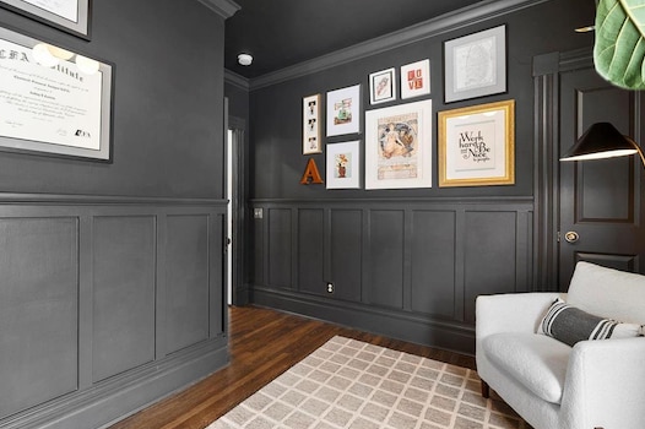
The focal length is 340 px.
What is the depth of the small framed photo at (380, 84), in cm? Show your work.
Edge pixels: (382, 70), (382, 103)
True size ~ 32.1 cm
Size in the image = 103 - 70 = 33 px
Distance = focal length * true size / size in the image = 340 * 32.1 / 33 = 330.7 cm
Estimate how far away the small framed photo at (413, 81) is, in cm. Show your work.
Edge pixels: (415, 62), (415, 97)
True size ~ 32.3 cm
Size in the image = 97 - 62 = 35 px
Distance = focal length * true size / size in the image = 340 * 32.3 / 35 = 313.8 cm
